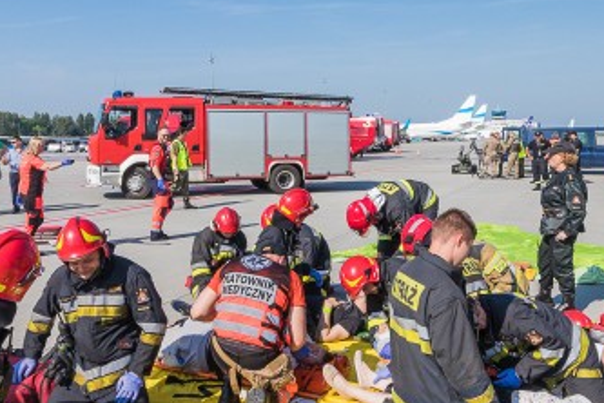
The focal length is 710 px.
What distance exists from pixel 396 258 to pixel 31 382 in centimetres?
323

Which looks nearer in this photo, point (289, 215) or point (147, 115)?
point (289, 215)

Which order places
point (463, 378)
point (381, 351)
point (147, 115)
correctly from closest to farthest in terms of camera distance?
point (463, 378) → point (381, 351) → point (147, 115)

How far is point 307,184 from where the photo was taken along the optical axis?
80.1 feet

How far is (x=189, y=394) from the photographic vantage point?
16.9 ft

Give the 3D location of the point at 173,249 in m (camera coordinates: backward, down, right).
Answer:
(-11.32, 0.77, -2.07)

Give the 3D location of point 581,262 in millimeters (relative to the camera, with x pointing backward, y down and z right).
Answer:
(-10502, 872, 3816)

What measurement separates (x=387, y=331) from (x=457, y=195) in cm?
1552

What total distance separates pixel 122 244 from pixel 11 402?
7.47 m

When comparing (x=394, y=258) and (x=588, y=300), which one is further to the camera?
(x=588, y=300)

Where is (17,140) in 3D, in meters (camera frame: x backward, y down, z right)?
(-15.96, -1.43, -6.56)

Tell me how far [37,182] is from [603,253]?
29.1 feet

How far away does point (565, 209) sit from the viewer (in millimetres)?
7682

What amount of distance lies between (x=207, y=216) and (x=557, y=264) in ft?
29.5

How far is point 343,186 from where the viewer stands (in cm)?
2431

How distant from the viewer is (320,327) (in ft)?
21.4

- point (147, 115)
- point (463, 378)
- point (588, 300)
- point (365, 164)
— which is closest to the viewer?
point (463, 378)

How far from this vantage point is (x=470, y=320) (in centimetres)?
355

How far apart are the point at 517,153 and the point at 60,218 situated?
1763cm

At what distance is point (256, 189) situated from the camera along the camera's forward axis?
22275mm

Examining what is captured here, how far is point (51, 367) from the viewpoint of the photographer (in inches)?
173

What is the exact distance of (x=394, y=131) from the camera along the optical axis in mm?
54496

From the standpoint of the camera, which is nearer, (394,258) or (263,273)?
(263,273)
